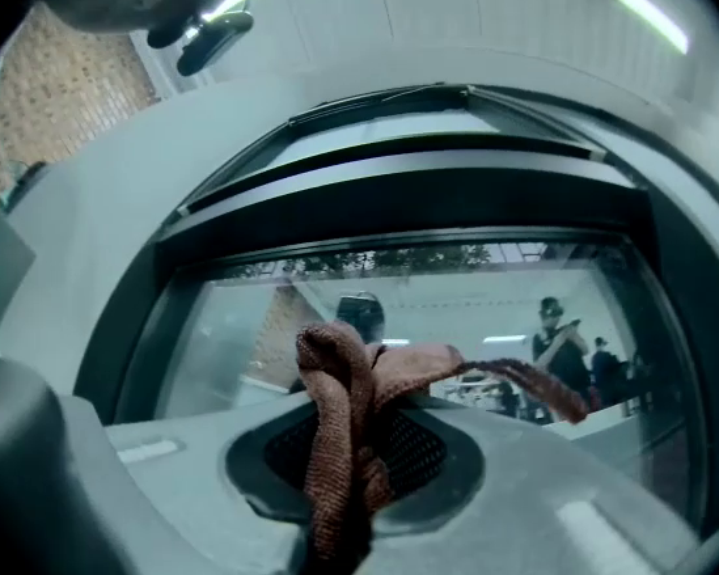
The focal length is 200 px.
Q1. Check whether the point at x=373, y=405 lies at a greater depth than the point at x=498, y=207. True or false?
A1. False

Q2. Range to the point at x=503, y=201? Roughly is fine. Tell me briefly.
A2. 19 cm.

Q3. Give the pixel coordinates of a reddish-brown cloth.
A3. x=338, y=440

